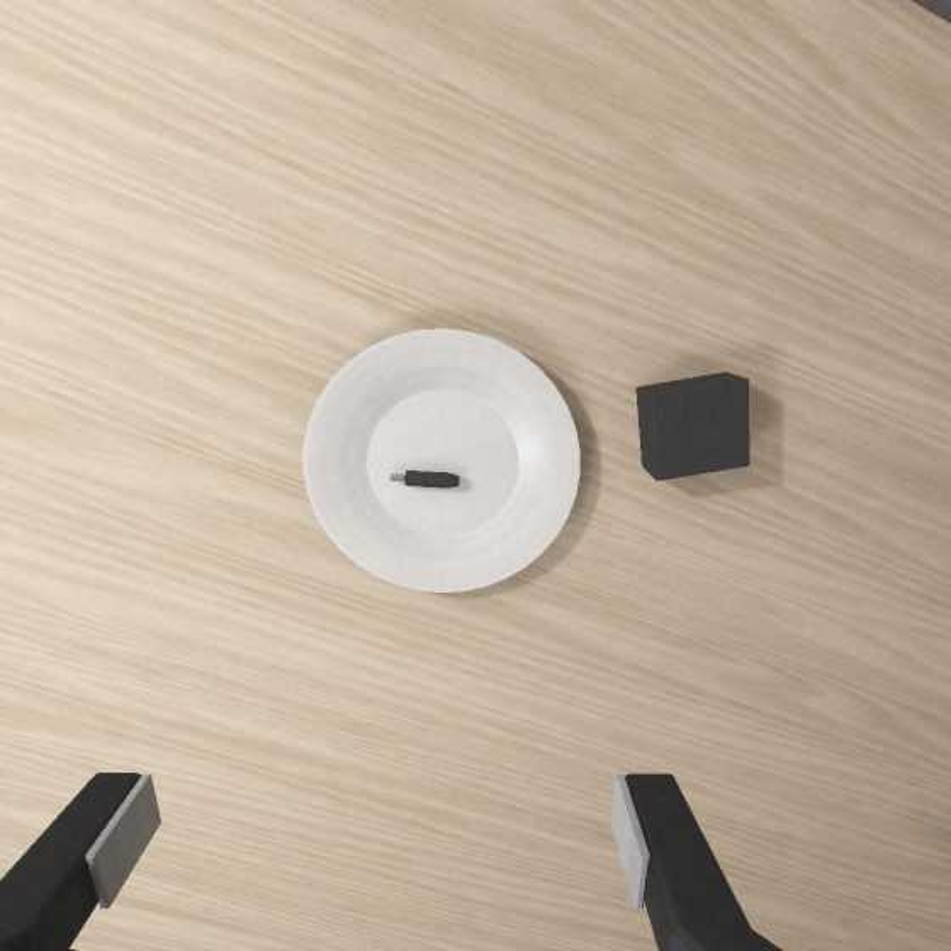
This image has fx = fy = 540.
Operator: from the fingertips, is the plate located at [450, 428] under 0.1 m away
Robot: No
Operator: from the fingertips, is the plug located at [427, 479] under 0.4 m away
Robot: Yes
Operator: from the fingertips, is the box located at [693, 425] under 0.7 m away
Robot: Yes
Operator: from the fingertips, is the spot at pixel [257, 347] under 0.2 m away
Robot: No
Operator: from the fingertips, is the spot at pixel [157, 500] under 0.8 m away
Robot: Yes
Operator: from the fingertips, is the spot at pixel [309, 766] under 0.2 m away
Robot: No
